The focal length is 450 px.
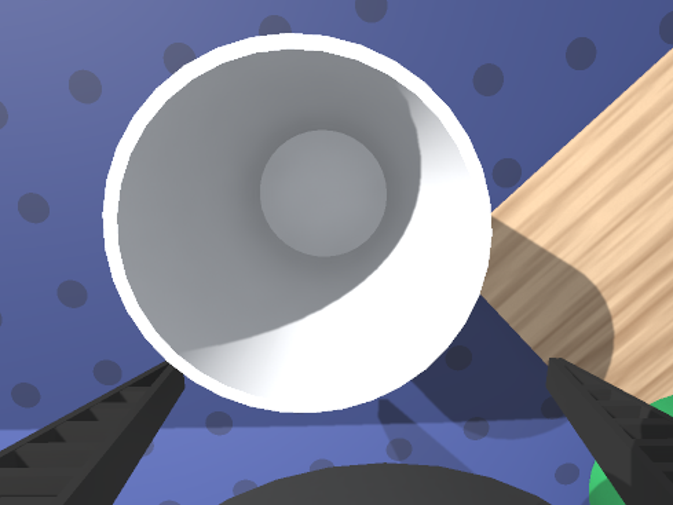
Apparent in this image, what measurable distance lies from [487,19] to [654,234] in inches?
4.82

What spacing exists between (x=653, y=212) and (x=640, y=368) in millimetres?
78

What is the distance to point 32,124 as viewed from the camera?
195 millimetres

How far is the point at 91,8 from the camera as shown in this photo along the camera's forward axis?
0.602 feet

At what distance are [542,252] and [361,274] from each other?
0.090 m

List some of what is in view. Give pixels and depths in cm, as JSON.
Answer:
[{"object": "cup", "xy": [297, 223], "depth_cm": 19.7}]

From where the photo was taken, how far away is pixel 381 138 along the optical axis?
152 mm

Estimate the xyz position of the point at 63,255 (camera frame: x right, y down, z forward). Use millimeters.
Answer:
(-119, 1, 208)

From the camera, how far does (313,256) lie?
0.199m

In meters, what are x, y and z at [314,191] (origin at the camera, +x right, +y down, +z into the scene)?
(-0.008, -0.026, 0.194)

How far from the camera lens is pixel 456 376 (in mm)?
216

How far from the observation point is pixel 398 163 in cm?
15.5

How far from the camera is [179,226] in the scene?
0.129m

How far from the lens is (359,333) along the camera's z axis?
134 millimetres
